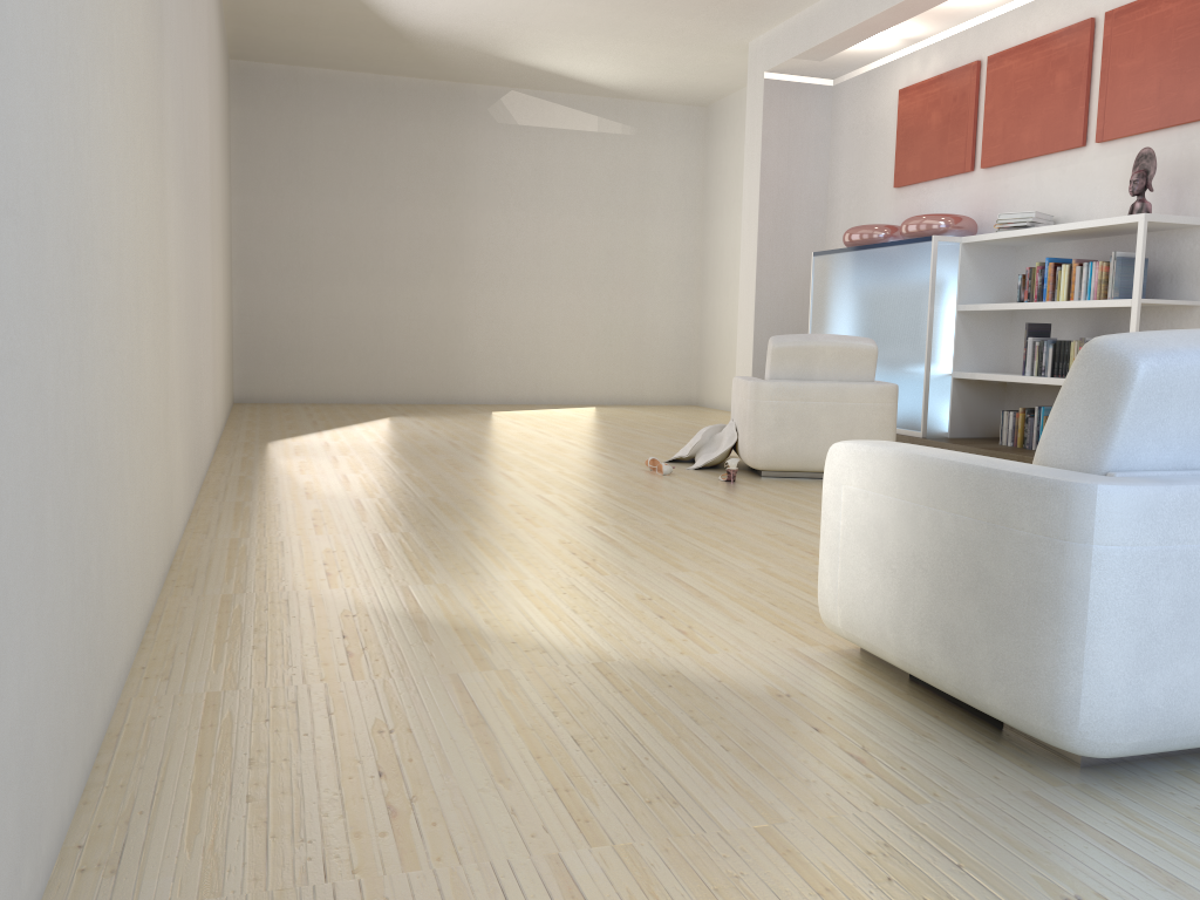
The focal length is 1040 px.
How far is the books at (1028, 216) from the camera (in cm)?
690.5
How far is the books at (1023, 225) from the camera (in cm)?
690.1
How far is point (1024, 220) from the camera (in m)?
6.90
